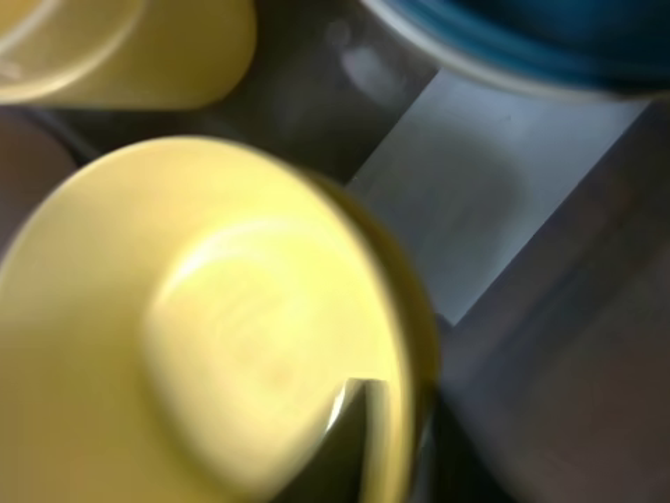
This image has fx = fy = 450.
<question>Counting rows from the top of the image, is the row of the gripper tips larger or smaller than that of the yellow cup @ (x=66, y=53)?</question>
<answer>Larger</answer>
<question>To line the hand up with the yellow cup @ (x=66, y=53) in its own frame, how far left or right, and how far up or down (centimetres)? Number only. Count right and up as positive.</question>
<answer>-6.1, 7.0</answer>
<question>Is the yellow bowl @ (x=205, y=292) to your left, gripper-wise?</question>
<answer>Yes</answer>
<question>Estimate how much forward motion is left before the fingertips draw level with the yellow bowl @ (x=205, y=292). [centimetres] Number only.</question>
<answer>5.9</answer>
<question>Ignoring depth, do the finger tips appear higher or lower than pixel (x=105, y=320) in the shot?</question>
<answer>Lower</answer>
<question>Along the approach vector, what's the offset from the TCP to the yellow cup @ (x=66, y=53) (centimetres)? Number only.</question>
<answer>1.8</answer>
